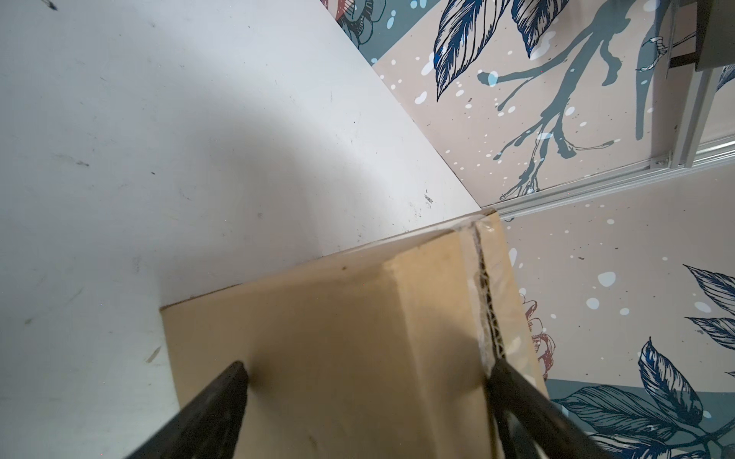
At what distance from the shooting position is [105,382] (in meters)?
0.128

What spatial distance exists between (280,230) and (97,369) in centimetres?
12.9

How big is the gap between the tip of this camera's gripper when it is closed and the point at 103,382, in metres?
0.136

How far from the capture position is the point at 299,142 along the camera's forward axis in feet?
0.877

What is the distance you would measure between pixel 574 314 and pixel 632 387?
0.478ft

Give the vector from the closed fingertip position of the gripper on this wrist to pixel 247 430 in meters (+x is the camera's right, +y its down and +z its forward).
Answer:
(-0.046, 0.026, 0.008)

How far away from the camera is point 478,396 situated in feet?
0.267

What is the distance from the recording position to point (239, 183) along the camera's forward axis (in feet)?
0.677

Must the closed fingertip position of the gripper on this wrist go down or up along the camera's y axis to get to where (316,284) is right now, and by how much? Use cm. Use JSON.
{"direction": "up", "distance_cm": 3.4}

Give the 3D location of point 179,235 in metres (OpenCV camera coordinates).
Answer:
(-0.121, 0.007, 0.167)

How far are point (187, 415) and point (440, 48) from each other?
53.1 cm

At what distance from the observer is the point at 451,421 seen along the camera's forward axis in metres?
0.066

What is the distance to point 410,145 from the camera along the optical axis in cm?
48.2

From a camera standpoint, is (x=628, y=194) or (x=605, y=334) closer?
(x=605, y=334)

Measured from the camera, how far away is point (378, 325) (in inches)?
2.48

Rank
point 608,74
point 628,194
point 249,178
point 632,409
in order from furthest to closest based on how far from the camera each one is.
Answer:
point 628,194 → point 632,409 → point 608,74 → point 249,178

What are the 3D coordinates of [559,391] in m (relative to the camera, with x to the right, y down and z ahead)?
(0.428, 0.348, 0.570)

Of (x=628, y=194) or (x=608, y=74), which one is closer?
(x=608, y=74)

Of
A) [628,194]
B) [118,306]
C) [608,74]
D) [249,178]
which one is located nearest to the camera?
[118,306]

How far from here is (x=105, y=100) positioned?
15.3cm

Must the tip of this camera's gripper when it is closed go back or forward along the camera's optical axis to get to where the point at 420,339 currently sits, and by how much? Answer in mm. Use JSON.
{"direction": "back", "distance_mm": 31}

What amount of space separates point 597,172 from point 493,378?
0.798 metres

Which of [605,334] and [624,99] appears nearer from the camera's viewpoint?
[624,99]

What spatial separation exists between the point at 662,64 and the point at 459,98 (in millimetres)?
325

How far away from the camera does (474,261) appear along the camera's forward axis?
10.1cm

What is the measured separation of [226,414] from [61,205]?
0.138 m

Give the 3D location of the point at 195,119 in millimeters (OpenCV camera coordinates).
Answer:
(-127, -73, 191)
